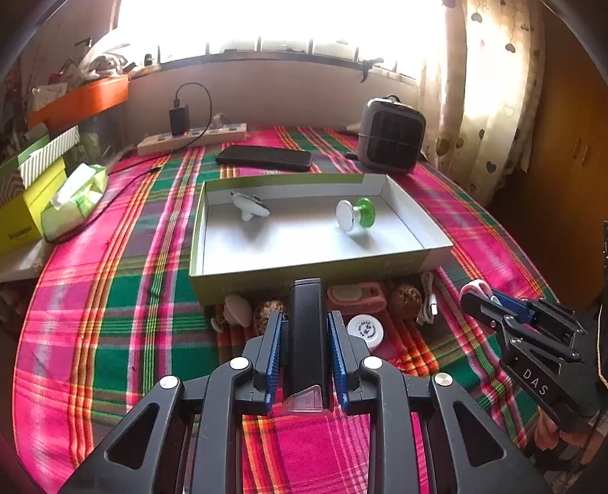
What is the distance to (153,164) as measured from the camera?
355 mm

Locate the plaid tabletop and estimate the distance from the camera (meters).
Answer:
(113, 304), 0.157 meters

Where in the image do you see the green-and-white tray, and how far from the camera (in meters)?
(213, 281), 0.153 meters

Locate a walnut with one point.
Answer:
[268, 310]

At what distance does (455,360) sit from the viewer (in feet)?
0.504

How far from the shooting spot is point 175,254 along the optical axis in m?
0.207

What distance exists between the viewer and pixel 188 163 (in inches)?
14.04

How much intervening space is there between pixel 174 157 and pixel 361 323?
443 mm

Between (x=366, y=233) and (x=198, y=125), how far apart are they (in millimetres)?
549

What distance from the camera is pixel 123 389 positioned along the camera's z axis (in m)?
0.111

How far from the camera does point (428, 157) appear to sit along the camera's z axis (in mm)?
541

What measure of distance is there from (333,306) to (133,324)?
6.48 inches

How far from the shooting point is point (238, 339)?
158mm

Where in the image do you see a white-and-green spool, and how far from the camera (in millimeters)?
(355, 214), 240 millimeters

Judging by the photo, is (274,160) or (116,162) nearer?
(274,160)

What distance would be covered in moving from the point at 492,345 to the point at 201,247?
0.294m

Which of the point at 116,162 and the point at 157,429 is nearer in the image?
the point at 157,429

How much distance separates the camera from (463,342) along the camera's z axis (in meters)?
0.166

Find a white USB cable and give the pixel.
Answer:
(429, 300)

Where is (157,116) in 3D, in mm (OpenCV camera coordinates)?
(-395, -381, 454)

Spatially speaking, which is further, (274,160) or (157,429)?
(274,160)

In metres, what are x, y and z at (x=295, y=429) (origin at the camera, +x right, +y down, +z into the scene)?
(-0.005, 0.106, 0.117)

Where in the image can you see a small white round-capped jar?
(364,330)
